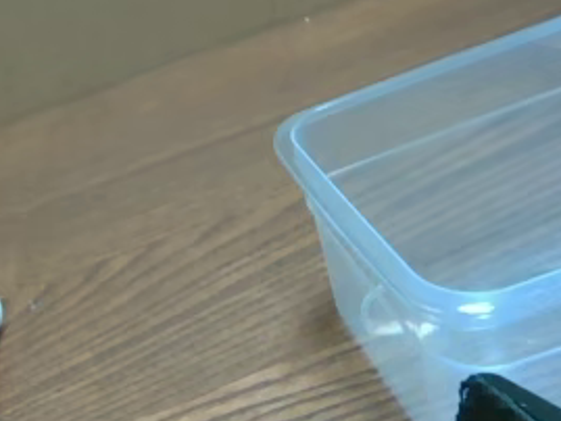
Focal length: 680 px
[INFO] d(the surface at (382, 384), the surface at (3, 230)): 0.272m
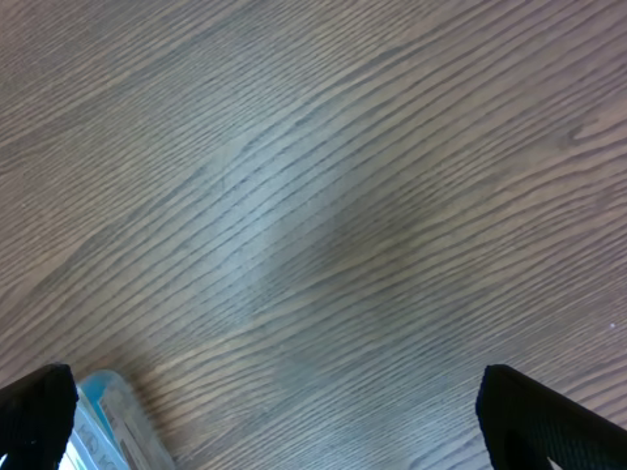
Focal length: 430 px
[INFO] d(the surface at (24, 338), the surface at (73, 33)): 0.254m
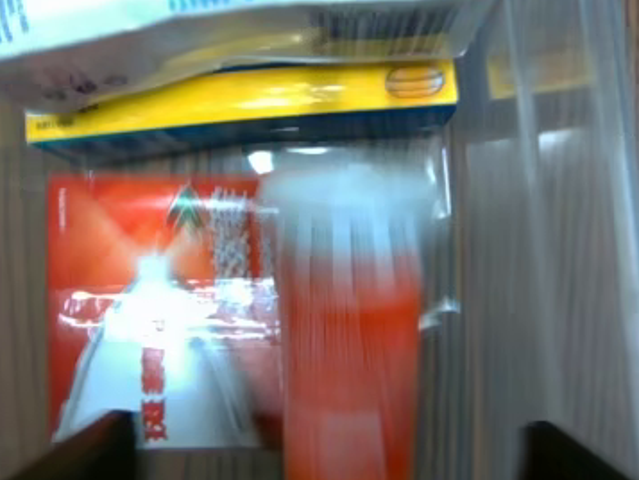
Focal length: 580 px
[INFO] d(the surface at (412, 172), the surface at (405, 72)): 0.042m
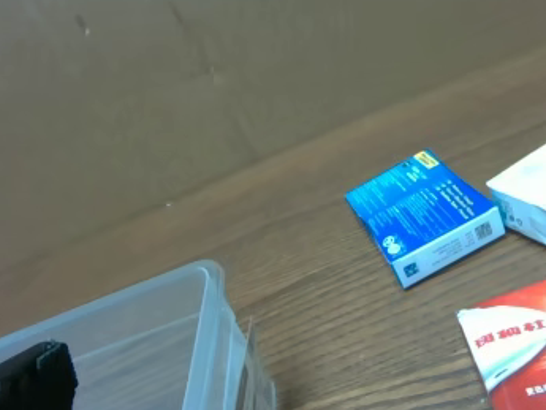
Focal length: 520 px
[INFO] d(the surface at (7, 301), the surface at (353, 140)): 0.465m
